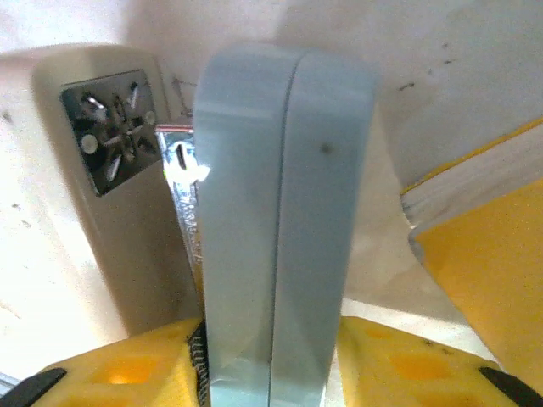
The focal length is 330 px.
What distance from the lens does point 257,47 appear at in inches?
2.43

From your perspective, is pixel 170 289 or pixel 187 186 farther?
pixel 170 289

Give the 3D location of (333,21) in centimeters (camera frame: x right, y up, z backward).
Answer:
(1.2, 3.6, -6.6)

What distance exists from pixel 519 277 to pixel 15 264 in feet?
0.640

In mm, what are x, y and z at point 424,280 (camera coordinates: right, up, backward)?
(40, -21, -88)

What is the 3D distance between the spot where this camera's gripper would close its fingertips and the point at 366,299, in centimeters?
2.8

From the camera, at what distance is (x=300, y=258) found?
0.062m

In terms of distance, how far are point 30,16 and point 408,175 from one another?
106 millimetres

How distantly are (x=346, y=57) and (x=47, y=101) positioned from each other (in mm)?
57

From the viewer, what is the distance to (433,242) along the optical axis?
6.5cm

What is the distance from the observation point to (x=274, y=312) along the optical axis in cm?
7.0

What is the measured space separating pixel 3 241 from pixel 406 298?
17.1cm

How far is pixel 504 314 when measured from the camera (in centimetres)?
6.9

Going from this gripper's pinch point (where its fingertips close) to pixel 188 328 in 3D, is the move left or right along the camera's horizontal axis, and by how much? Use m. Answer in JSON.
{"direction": "left", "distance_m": 0.022}

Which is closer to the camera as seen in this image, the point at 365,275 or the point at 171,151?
the point at 171,151

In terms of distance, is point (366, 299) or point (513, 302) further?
point (366, 299)

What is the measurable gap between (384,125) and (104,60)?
6.0cm

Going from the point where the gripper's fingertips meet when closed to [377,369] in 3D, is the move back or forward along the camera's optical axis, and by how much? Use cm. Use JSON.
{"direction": "back", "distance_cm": 3.0}

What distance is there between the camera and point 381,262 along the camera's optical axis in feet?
0.294

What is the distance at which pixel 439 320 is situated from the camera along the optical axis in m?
0.093

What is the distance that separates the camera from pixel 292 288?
66mm

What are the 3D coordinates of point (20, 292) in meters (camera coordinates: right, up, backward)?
(-0.130, -0.046, -0.169)

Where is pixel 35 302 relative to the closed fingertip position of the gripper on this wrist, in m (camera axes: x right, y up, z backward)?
(-0.124, -0.016, -0.076)

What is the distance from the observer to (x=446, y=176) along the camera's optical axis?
2.73 inches
